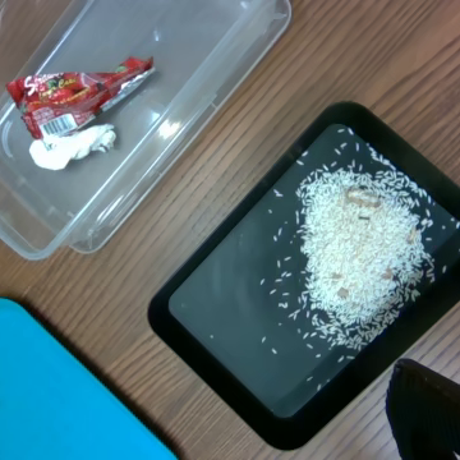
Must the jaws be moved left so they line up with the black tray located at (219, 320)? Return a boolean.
False
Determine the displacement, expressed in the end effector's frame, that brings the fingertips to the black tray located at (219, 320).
0.029 m right, 0.185 m down and 0.269 m forward
